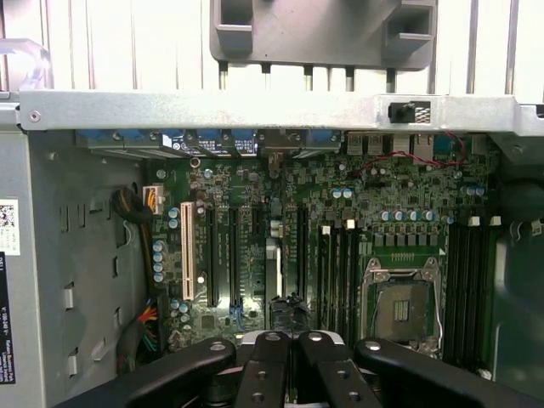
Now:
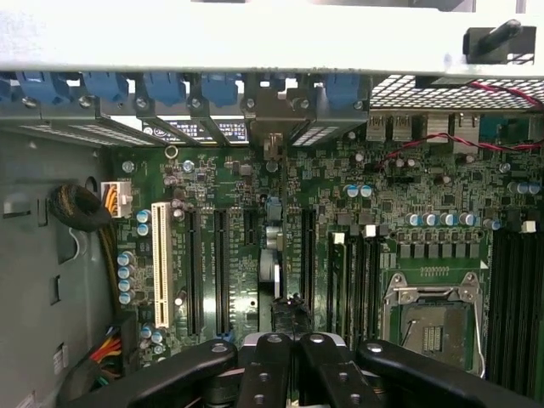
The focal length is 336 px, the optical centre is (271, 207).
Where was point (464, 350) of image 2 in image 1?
[426, 320]
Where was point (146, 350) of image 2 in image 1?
[174, 319]
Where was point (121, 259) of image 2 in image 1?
[156, 246]
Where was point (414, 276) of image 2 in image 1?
[386, 260]
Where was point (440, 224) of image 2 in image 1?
[407, 219]
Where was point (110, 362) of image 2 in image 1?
[149, 325]
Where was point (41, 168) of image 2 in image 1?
[107, 178]
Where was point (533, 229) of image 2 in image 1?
[477, 223]
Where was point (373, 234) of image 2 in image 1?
[353, 227]
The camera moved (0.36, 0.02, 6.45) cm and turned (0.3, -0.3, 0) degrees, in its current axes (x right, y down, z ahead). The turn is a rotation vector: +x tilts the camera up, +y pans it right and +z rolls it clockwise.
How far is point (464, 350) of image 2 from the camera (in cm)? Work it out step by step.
Same point in image 1: (426, 320)
Lens distortion: small
With the camera's turn undone = (426, 320) rotated by (-0.3, 0.3, 0) degrees = (428, 322)
Disparity in x = 428 − 464 = -36 px
Pixels from centre = 428 − 271 = 157 px
Depth = (focal length × move right − pixels from centre × move ahead) / disparity = (336 × 0.36 − 157 × 6.45) / (-36) = (120.96 − 1012.65) / (-36) = -891.69 / (-36) = 24.8 cm
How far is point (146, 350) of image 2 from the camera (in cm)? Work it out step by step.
Same point in image 1: (174, 319)
Lens distortion: small
With the camera's turn undone = (174, 319) rotated by (-0.3, 0.3, 0) degrees = (176, 321)
Disparity in x = 176 − 146 = 30 px
Pixels from centre = 176 − 271 = -95 px
Depth = (focal length × move right − pixels from centre × move ahead) / disparity = (336 × 0.36 − (-95) × 6.45) / 30 = (120.96 − (-612.75)) / 30 = 733.71 / 30 = 24.5 cm
